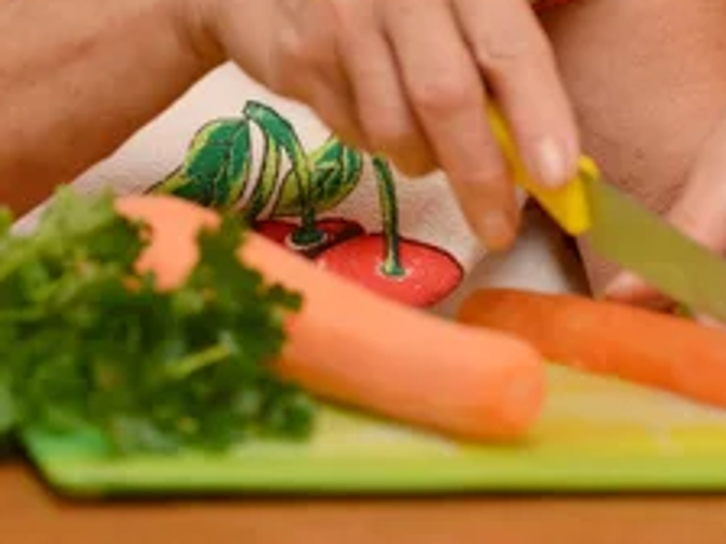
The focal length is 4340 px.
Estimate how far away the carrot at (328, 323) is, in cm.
112.8
